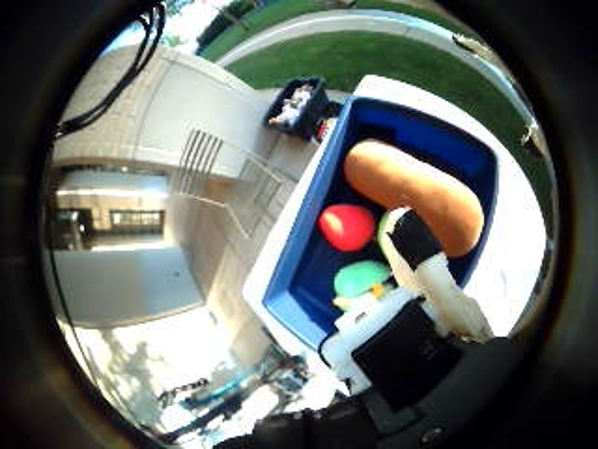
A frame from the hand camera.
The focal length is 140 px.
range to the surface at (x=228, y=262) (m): 1.85
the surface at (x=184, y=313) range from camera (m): 2.09
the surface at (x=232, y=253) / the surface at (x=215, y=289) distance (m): 1.02
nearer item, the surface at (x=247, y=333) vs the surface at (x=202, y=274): surface at (x=247, y=333)
